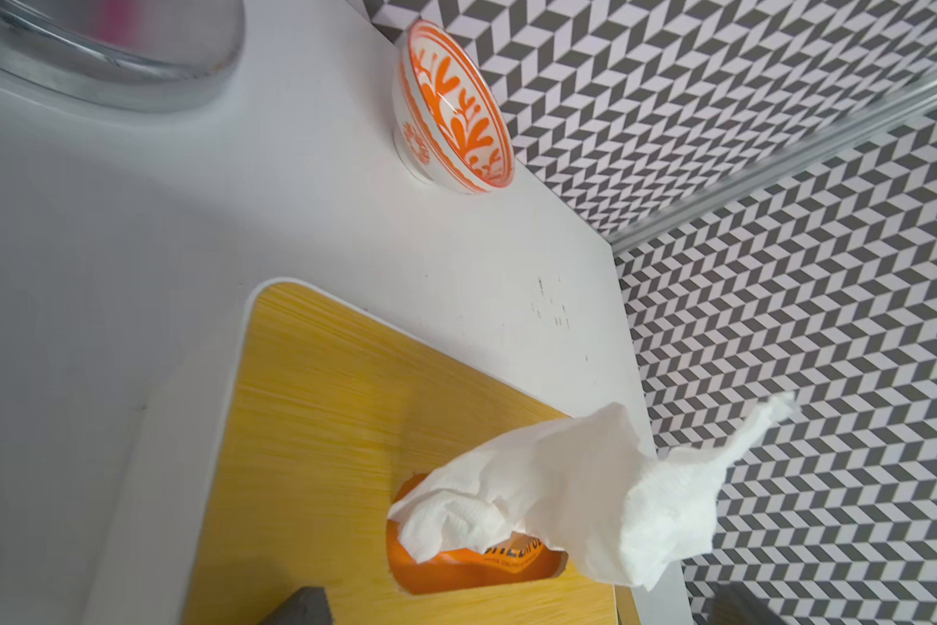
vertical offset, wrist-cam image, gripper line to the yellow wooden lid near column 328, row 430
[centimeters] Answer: 2.2 centimetres up
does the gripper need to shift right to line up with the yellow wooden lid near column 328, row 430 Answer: no
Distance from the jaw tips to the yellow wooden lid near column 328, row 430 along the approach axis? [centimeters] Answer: 3.1 centimetres
